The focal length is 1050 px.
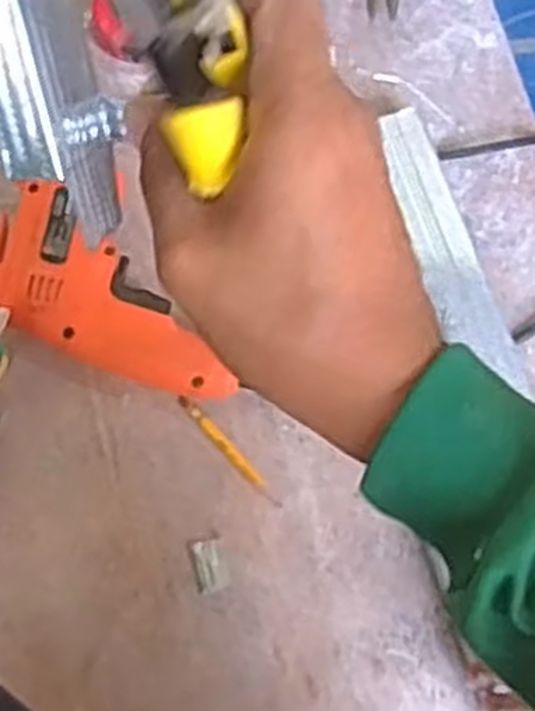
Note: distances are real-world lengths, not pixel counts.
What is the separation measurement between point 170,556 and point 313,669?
11.5 centimetres

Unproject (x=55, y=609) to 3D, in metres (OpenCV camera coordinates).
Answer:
(-0.136, 0.162, 0.692)

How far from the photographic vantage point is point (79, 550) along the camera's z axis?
0.703 metres

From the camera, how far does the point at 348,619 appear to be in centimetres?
70.0

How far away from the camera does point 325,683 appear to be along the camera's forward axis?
2.259ft

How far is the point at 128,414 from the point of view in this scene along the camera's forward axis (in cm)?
72.0

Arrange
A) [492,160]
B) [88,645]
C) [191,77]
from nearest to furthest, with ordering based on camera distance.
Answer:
[191,77] < [88,645] < [492,160]

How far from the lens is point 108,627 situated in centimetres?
69.3

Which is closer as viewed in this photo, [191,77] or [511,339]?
[191,77]

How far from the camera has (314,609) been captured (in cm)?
70.0

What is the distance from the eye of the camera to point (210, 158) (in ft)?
1.052

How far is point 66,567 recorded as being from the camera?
27.51 inches

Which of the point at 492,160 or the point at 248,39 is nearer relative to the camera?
the point at 248,39

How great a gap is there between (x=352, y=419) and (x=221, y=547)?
1.277 ft

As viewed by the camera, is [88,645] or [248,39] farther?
[88,645]

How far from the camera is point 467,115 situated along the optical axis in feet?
2.582

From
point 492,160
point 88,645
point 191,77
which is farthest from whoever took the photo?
point 492,160

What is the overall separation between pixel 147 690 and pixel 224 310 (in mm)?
425

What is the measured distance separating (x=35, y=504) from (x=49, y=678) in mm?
107

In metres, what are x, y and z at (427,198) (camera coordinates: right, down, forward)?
(0.114, -0.113, 0.744)

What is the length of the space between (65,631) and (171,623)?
0.222ft

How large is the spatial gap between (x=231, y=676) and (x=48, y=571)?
0.135 metres

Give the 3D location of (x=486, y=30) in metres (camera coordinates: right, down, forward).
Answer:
(0.171, -0.254, 0.803)
